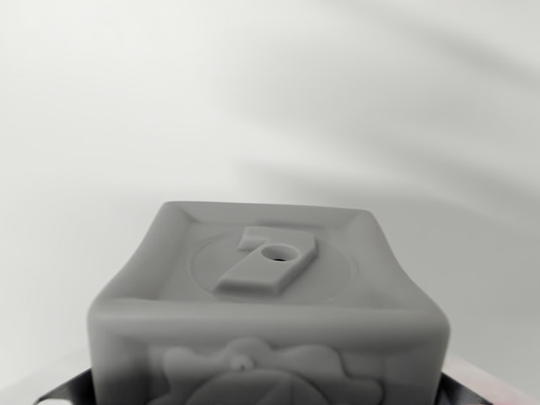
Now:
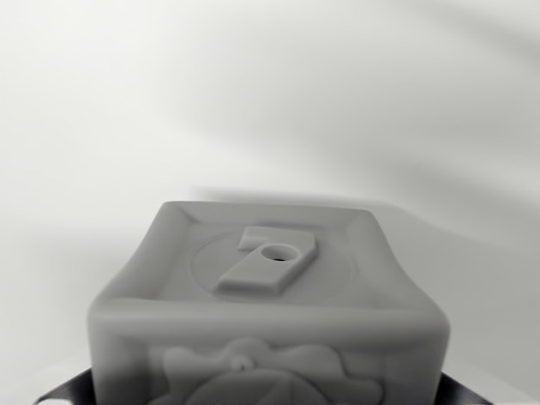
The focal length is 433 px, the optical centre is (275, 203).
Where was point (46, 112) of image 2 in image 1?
[113, 101]
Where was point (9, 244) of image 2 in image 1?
[83, 196]
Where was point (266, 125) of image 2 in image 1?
[265, 111]
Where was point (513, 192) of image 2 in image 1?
[438, 158]
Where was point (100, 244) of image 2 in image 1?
[148, 196]
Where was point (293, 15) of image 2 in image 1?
[283, 35]
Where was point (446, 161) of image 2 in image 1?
[390, 136]
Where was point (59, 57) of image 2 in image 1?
[124, 63]
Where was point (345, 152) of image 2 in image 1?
[319, 129]
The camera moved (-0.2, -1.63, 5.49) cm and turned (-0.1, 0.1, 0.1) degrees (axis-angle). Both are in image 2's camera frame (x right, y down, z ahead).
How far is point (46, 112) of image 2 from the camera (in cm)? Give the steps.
In image 1: (113, 101)
Lens distortion: small
Corrected for the turn = (113, 101) rotated by (0.1, -0.1, -0.1) degrees = (112, 100)
Shift in x = 112 - 46 = 66 px
Pixels from centre = 112 - 275 = -163 px
Depth = (focal length * move right - pixels from centre * move ahead) / shift = (433 * (-0.2) - (-163) * 5.49) / 66 = (-86.6 - (-894.87)) / 66 = 808.27 / 66 = 12.2 cm
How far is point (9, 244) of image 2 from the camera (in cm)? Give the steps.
In image 1: (83, 196)
Lens distortion: small
Corrected for the turn = (83, 196) rotated by (0.1, -0.1, -0.1) degrees = (82, 196)
Shift in x = 82 - 9 = 73 px
Pixels from centre = 82 - 275 = -193 px
Depth = (focal length * move right - pixels from centre * move ahead) / shift = (433 * (-0.2) - (-193) * 5.49) / 73 = (-86.6 - (-1059.57)) / 73 = 972.97 / 73 = 13.3 cm
